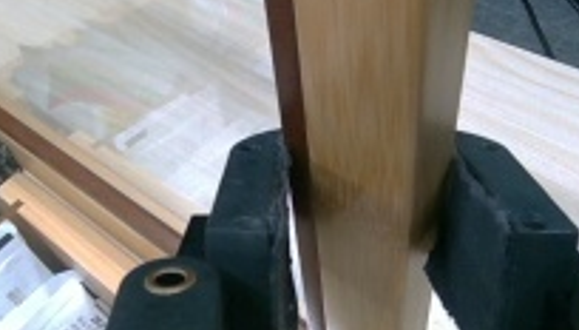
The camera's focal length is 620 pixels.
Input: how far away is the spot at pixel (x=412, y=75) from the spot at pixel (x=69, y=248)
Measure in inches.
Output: 6.5
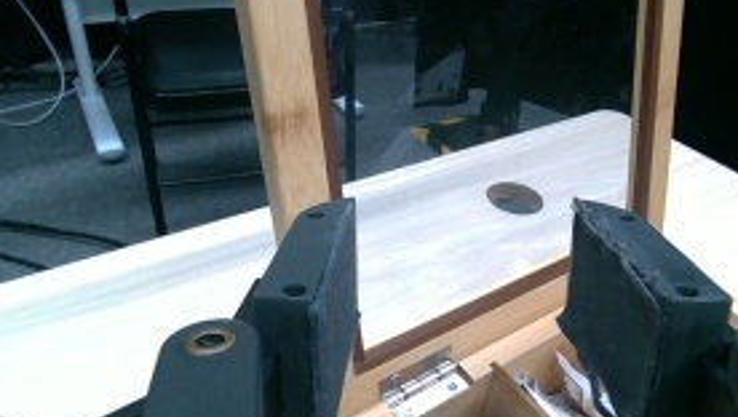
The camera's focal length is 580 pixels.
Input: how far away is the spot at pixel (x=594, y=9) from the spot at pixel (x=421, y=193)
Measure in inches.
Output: 4.7
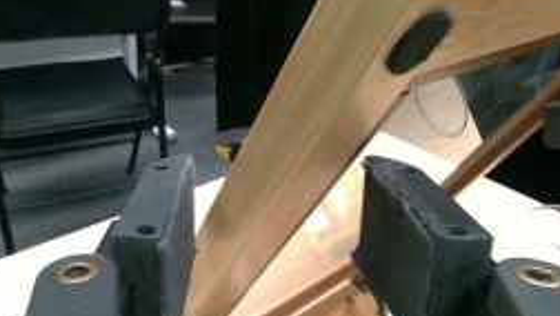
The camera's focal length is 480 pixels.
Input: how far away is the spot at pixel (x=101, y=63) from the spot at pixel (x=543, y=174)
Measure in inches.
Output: 46.9
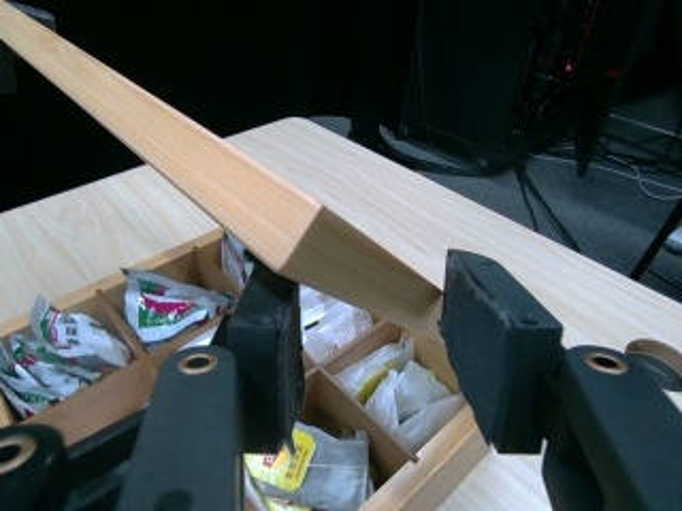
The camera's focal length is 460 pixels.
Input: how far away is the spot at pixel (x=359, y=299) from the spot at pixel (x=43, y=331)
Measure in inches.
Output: 9.6
